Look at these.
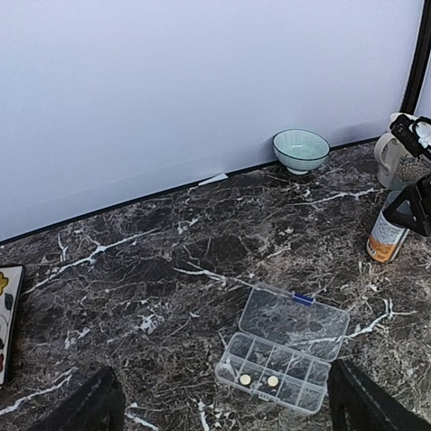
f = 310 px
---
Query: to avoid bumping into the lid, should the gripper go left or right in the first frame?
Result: left
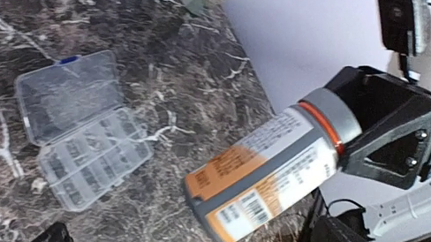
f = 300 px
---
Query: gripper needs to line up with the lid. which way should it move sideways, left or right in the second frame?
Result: left
